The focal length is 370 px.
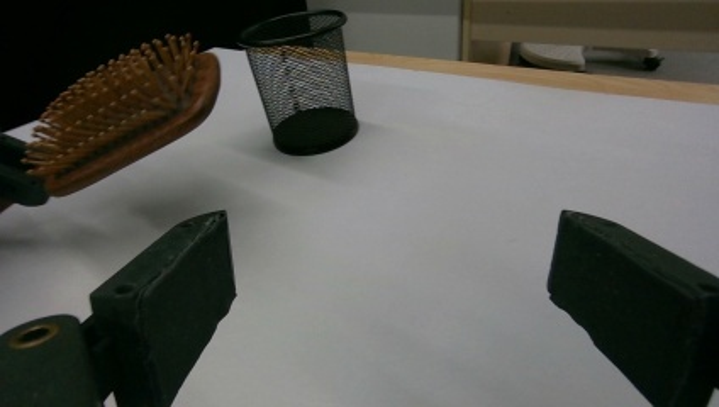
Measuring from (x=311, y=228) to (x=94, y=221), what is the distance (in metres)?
0.18

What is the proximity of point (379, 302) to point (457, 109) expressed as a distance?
0.23 meters

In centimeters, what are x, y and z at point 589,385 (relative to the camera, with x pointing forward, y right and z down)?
(15.0, 9.5, 7.5)

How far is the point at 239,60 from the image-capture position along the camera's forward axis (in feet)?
1.91

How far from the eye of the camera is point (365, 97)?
404 mm

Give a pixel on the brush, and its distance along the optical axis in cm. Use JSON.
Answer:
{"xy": [128, 109], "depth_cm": 21.8}

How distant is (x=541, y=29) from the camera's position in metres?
1.25

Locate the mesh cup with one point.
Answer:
[302, 80]

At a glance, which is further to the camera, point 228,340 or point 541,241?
point 541,241

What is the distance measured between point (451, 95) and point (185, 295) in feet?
1.18

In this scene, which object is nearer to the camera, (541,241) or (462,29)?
(541,241)

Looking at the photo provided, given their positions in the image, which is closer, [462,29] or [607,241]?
[607,241]

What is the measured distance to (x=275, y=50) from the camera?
0.27m

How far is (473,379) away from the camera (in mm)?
158

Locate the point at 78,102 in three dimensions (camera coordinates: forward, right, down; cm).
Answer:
(23.3, -17.8, -6.4)

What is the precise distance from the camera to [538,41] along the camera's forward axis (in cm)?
127.7

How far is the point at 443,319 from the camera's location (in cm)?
18.3

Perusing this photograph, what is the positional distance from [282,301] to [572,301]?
151mm

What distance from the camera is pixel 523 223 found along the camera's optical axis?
0.23 meters
